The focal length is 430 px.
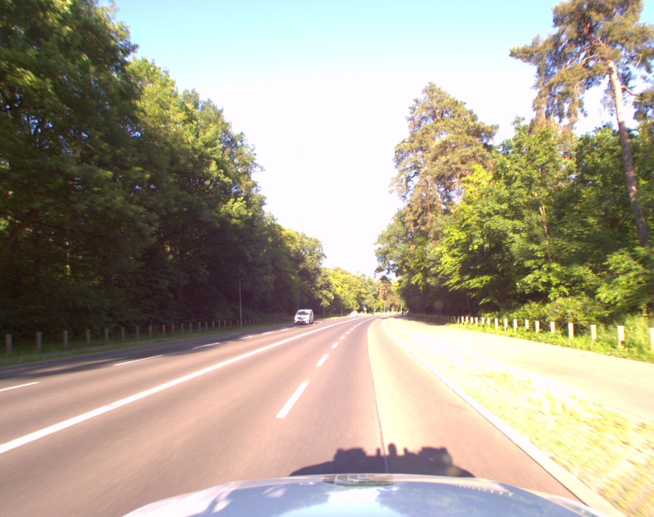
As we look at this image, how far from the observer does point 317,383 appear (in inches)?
352

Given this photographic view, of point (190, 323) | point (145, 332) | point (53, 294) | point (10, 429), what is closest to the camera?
point (10, 429)

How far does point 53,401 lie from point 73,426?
2242 mm

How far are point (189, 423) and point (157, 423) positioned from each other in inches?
19.9

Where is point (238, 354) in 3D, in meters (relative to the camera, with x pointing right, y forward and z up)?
(-3.13, 15.26, -3.40)

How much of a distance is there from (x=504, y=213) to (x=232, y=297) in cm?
4475

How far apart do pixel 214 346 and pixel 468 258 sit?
18884 mm

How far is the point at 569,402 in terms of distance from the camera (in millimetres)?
5985

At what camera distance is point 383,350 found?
15.8 m

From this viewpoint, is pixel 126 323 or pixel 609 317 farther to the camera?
pixel 126 323

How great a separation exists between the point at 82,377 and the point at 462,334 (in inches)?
754

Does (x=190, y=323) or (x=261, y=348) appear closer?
(x=261, y=348)

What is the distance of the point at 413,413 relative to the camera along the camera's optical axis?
6.06 m

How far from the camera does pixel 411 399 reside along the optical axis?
23.1 feet

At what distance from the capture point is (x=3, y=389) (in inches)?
345

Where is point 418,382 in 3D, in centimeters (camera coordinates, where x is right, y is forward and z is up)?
(194, 875, -259)

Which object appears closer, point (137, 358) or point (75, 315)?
point (137, 358)

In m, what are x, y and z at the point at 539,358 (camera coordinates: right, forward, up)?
(6.30, 12.10, -2.90)

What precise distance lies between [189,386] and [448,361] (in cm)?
722

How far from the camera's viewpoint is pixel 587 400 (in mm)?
6445

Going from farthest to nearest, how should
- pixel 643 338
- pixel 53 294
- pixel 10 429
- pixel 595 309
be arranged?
pixel 53 294
pixel 595 309
pixel 643 338
pixel 10 429

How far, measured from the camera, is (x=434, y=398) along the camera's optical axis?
23.3 ft

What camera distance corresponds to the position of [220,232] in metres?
40.0
